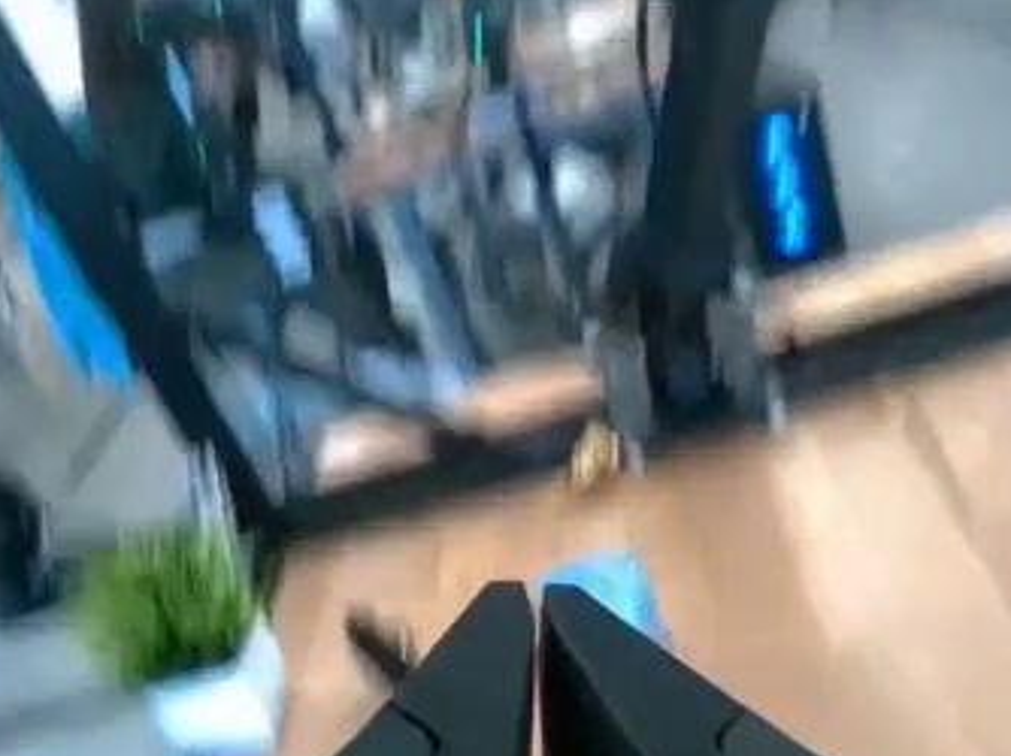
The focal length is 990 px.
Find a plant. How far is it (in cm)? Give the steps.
Pixel: (167, 612)
Opposite edges: (83, 625), (246, 581)
Apparent span = √((246 - 83)² + (625 - 581)²) = 169 px
True span ≈ 9.8 cm
Distance from the camera = focal length × true span / apparent span = 990 × 9.8 / 169 = 57.4 cm
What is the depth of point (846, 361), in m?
0.716
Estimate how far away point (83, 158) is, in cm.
65.8
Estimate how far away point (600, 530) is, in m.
0.683
